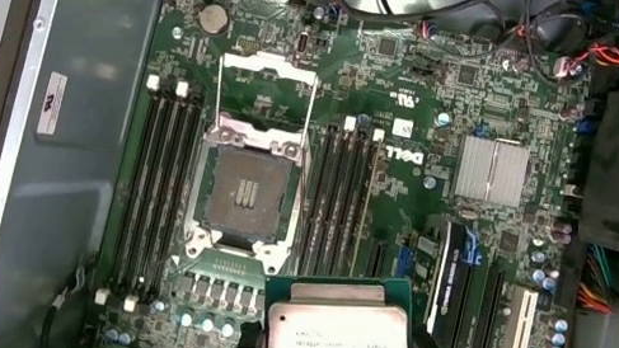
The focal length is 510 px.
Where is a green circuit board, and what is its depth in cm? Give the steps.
Pixel: (389, 113)
Edge pixels: (119, 176), (558, 265)
Size in pixels = √((558 - 119)² + (265 - 176)²) = 448 px
Real size ≈ 30.8 cm
Distance = focal length × real size / size in pixels = 510 × 30.8 / 448 = 35.1 cm
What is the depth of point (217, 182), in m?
0.346
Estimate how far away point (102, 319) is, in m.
0.347
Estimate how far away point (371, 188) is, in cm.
34.6
